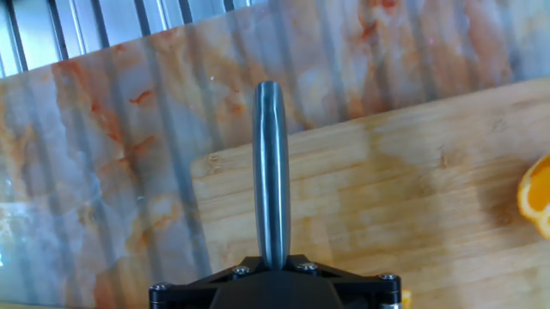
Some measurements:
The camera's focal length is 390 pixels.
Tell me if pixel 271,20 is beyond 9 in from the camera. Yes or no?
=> Yes.
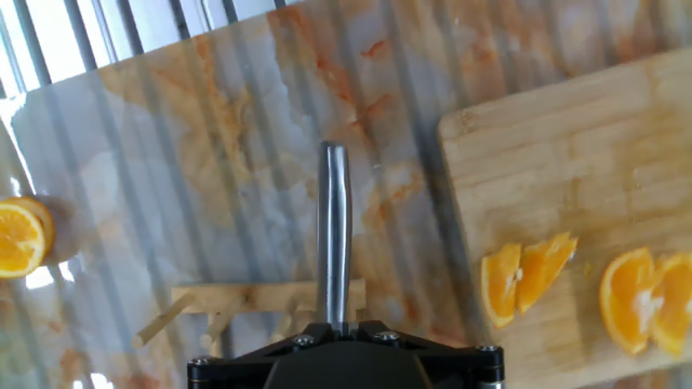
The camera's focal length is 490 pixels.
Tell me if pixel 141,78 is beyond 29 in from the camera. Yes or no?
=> No.
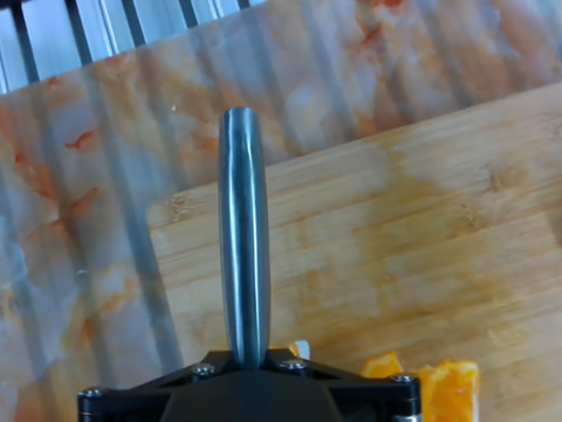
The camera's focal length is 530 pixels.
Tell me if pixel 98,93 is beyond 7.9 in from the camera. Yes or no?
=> Yes.
